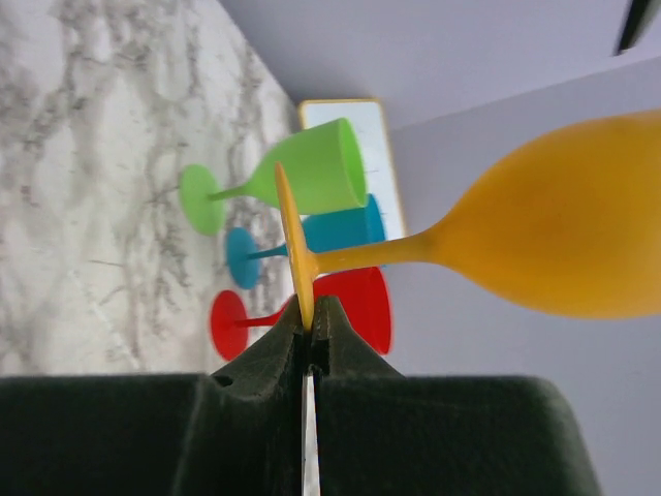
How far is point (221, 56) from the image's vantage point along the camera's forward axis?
51.5 centimetres

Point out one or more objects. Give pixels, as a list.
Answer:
- orange wine glass (558,238)

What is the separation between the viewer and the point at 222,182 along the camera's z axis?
0.468m

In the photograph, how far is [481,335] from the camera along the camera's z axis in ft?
2.490

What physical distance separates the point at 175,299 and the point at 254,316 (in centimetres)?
14.0

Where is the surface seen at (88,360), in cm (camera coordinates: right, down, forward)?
(-16.2, 7.3, 26.7)

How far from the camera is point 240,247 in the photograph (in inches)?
18.75

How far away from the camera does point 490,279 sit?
147mm

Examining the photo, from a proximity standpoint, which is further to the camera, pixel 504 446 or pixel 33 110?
pixel 33 110

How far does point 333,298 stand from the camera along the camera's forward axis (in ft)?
0.447

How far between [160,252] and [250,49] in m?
0.401

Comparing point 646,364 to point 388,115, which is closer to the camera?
point 646,364

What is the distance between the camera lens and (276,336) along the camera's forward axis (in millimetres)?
100

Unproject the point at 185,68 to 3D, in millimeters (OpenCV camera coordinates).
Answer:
(-158, -195, 434)

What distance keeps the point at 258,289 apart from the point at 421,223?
0.463 metres

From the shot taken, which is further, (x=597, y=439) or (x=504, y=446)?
(x=597, y=439)

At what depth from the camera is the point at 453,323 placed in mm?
782

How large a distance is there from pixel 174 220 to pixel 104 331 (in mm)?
125
